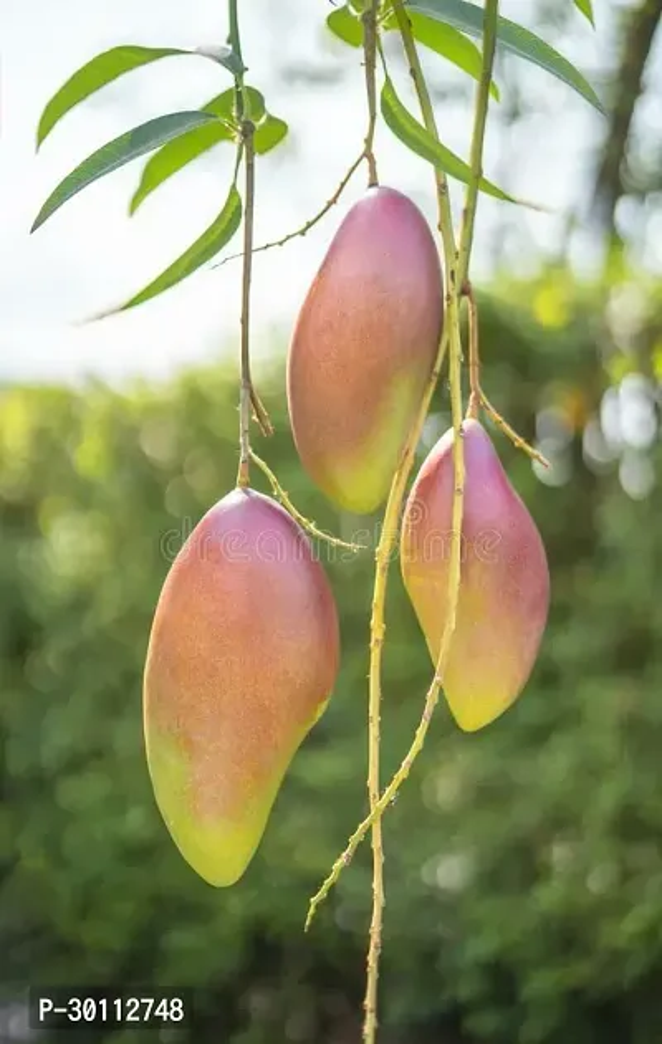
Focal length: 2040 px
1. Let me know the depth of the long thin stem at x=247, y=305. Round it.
Approx. 27 inches.
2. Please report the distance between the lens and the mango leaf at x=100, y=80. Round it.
Approx. 30 inches.
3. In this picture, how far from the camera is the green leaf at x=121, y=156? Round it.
Approx. 29 inches.
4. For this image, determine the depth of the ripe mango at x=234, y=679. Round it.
Approx. 27 inches.
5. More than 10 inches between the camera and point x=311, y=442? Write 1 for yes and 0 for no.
1
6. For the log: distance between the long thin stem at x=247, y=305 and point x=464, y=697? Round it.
Approx. 6 inches.
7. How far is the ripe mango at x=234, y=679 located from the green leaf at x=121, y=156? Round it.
Approx. 8 inches.
